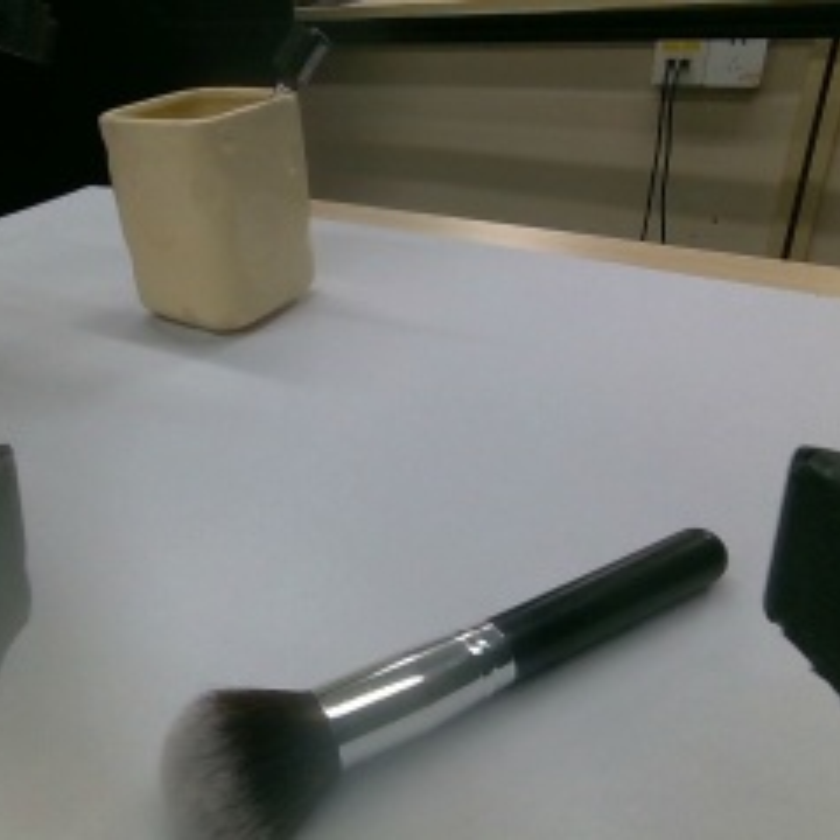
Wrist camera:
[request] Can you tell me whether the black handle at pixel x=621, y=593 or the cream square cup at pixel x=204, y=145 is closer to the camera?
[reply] the black handle
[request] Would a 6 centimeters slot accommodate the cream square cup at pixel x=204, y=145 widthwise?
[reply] no
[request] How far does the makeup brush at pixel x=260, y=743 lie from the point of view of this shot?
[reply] roughly 16.3 centimeters
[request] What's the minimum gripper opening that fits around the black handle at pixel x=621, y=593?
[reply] roughly 1.6 centimeters
